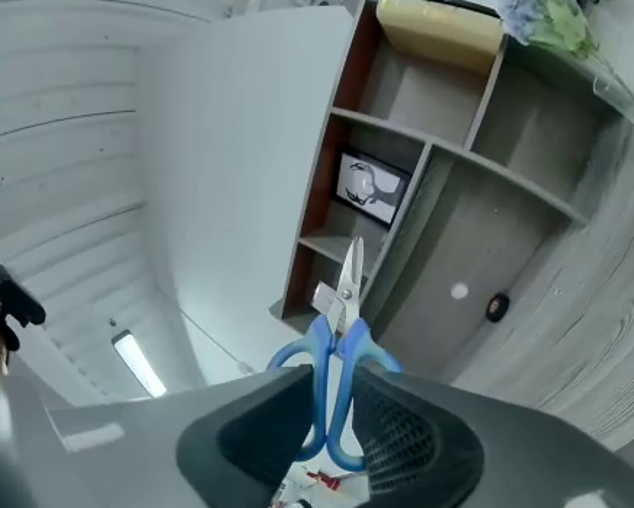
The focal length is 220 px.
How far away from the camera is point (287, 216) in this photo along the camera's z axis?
76.1cm

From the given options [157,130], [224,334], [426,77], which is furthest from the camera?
[224,334]

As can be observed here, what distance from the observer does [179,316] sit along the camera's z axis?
75.16 inches

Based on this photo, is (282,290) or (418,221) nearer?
(418,221)

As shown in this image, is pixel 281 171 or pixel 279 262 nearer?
pixel 281 171

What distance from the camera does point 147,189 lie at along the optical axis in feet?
4.44

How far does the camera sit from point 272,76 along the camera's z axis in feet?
1.93

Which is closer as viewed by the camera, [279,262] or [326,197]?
[326,197]

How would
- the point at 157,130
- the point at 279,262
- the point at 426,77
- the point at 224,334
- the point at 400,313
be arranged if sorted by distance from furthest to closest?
the point at 224,334
the point at 157,130
the point at 279,262
the point at 400,313
the point at 426,77

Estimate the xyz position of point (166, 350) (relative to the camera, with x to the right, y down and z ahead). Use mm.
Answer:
(-1912, 1192, 2368)

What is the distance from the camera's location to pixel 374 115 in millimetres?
484

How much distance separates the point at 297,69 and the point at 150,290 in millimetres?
2345

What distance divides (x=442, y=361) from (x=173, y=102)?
1626 mm

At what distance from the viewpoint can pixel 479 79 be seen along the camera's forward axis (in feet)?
1.09

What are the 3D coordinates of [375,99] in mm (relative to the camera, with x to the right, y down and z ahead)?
(139, -381, 467)

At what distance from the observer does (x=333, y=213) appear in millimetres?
636

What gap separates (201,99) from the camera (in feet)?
2.56

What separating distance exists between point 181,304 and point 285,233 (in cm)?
152.4

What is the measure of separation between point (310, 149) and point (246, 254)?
0.55 metres

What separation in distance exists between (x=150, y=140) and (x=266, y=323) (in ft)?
4.36

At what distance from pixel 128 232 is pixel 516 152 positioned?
7.762ft

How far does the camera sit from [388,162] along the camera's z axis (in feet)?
1.64

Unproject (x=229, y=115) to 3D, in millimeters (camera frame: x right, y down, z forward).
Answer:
(-339, -523, 736)
